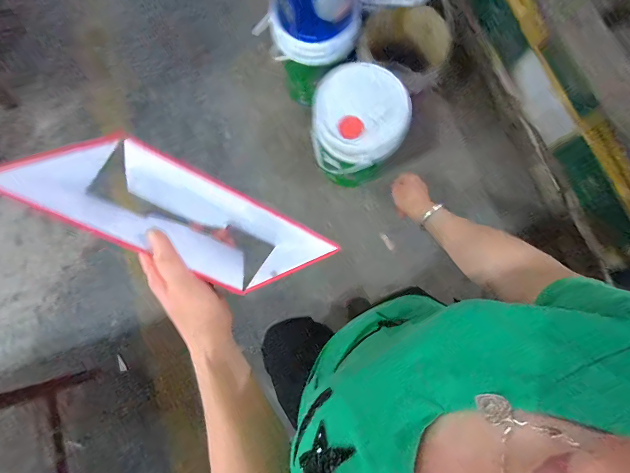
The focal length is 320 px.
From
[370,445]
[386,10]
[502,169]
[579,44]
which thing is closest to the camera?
[370,445]

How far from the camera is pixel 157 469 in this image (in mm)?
1264

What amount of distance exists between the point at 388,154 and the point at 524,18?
0.686 metres

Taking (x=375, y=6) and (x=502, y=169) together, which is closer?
(x=375, y=6)

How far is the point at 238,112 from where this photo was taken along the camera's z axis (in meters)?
1.441

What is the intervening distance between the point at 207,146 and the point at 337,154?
0.702 metres

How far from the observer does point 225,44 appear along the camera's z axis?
52.54 inches

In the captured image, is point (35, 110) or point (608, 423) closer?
point (608, 423)

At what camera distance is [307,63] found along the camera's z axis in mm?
1208

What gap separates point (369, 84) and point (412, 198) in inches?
25.49

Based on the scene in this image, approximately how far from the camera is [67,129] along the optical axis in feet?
5.137

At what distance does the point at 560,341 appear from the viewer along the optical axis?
0.212 m

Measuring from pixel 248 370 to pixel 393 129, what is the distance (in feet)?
3.161

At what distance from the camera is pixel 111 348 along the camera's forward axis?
139.1 centimetres

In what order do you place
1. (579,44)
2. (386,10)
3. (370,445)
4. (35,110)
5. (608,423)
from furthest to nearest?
(35,110) → (386,10) → (579,44) → (370,445) → (608,423)

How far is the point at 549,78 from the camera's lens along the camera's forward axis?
1076 mm

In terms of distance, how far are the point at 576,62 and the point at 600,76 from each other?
0.418 feet

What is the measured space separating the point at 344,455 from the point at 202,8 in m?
1.558

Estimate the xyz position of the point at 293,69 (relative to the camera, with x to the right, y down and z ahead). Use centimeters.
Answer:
(-8.5, -65.8, 127.0)

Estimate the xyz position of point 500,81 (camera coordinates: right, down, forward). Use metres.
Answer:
(0.723, -0.603, 1.255)

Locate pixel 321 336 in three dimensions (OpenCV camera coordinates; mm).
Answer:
(16, 261, 843)

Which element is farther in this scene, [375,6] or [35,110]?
[35,110]

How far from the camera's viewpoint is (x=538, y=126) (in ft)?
3.998
